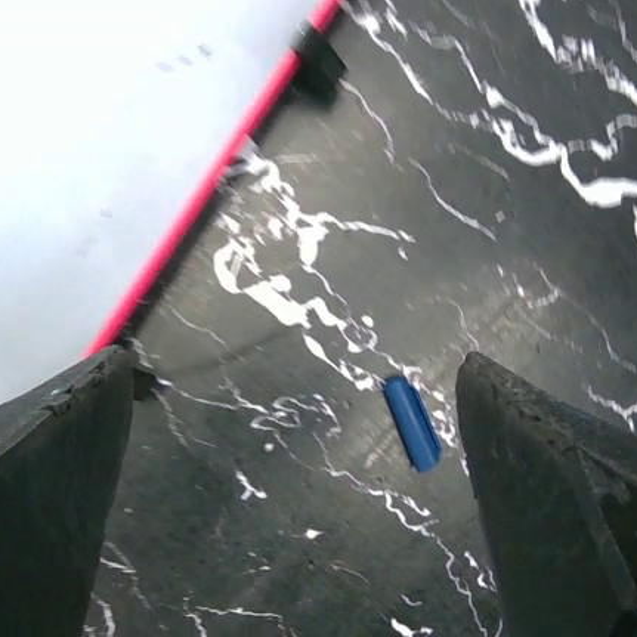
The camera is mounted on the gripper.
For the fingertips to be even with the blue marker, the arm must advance 1.9 inches.
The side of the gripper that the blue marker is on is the right.
